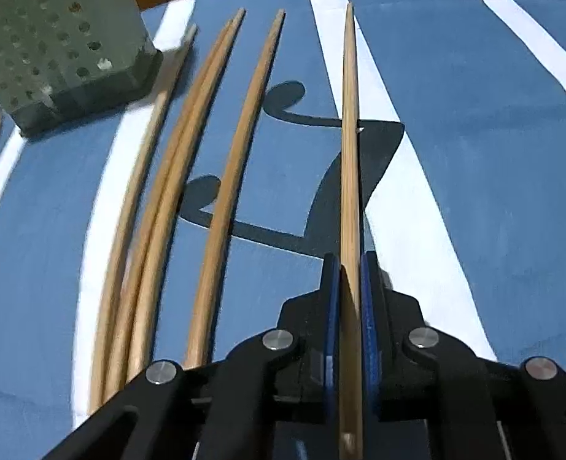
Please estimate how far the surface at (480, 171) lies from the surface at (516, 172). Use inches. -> 0.6
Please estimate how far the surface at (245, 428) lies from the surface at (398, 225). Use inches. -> 4.0
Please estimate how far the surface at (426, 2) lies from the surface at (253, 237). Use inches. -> 8.4
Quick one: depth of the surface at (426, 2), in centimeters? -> 22.5
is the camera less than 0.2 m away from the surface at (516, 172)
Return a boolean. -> true
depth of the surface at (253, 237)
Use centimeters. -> 15.1
